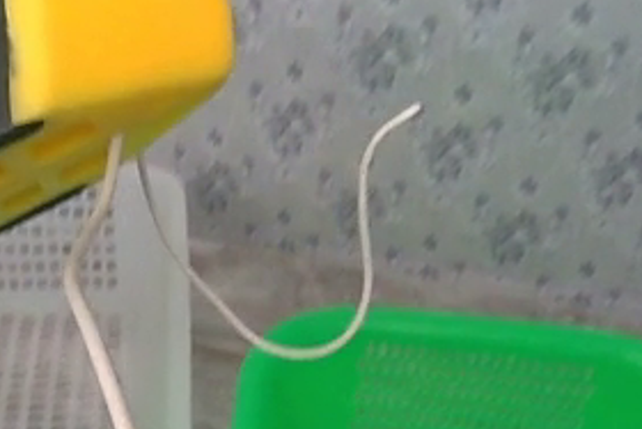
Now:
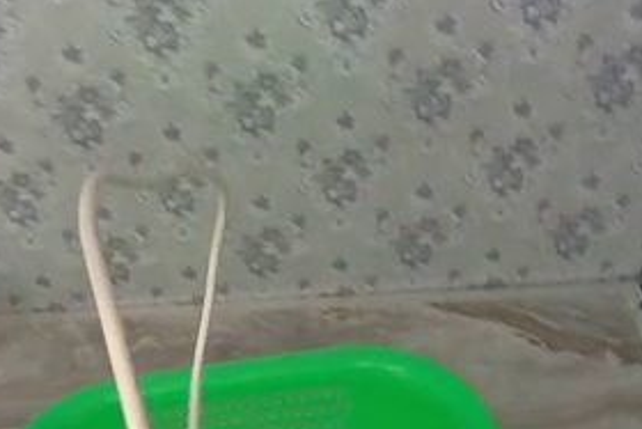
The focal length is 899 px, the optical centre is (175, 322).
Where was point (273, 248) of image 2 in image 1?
[524, 237]
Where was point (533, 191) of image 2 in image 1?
out of view
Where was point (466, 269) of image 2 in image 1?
out of view
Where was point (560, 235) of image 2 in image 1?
out of view
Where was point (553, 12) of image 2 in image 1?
out of view
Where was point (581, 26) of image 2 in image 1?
out of view
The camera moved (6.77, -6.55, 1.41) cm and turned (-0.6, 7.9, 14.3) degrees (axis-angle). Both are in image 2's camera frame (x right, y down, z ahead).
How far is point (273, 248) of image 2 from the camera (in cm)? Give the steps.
In image 1: (524, 237)
Lens distortion: small
With the camera's turn undone = (524, 237) rotated by (0.6, -7.9, -14.3) degrees = (358, 166)
Disparity in x = 358 - 273 = 85 px
Pixels from centre = 358 - 175 = 183 px
Depth = (focal length · move right - pixels from centre · move ahead) / disparity = (899 · 6.77 - 183 · 1.41) / 85 = (6086.23 - 258.03) / 85 = 5828.2 / 85 = 68.6 cm
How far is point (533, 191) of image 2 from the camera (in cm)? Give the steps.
In image 1: out of view, so can't triangulate
Estimated depth ≈ 63.5 cm
